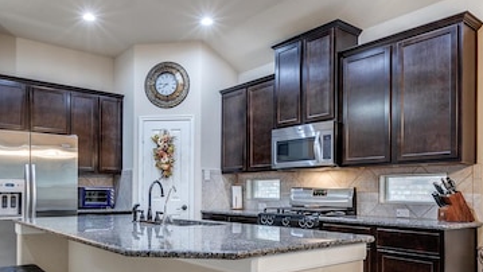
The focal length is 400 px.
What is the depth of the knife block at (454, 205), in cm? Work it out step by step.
Edges: (437, 218), (475, 218)
True span ≈ 30.1 cm
Span in the image = 475 - 437 = 38 px
Depth = focal length × true span / span in the image = 400 × 30.1 / 38 = 316.8 cm
